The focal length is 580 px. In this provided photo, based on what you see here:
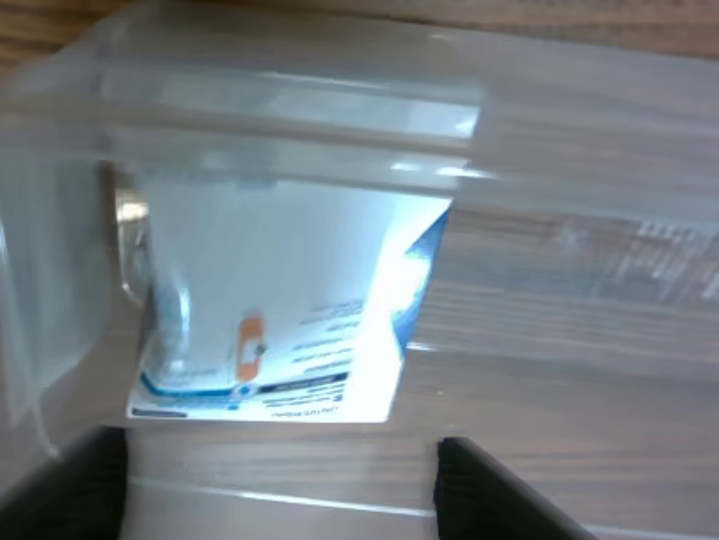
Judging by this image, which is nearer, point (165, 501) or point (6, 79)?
point (6, 79)

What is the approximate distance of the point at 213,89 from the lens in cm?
15.8

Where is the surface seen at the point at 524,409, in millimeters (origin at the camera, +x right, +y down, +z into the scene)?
(67, 58, 252)

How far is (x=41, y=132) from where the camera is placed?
155mm

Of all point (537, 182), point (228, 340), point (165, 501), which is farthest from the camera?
point (165, 501)

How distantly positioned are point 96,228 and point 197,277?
61 millimetres

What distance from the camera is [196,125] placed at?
159 mm

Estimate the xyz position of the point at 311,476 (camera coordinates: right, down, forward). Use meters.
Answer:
(-0.024, 0.098, 0.276)

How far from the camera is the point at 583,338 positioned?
229 millimetres

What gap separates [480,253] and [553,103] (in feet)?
0.175

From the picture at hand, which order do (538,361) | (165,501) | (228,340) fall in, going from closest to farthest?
1. (228,340)
2. (538,361)
3. (165,501)

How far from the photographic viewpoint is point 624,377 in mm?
244

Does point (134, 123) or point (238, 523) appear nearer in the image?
point (134, 123)

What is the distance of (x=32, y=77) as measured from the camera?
150mm

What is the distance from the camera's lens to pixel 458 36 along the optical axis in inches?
6.22

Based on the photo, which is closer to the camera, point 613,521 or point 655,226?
point 655,226

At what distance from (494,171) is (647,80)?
0.046 m

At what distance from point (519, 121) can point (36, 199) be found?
0.487 ft

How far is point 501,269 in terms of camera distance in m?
0.207

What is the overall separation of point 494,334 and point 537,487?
0.349ft

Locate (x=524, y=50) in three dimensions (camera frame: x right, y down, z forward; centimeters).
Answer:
(4.4, -6.0, 16.2)

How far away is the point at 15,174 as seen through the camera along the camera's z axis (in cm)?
16.3

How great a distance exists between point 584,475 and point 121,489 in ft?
0.807
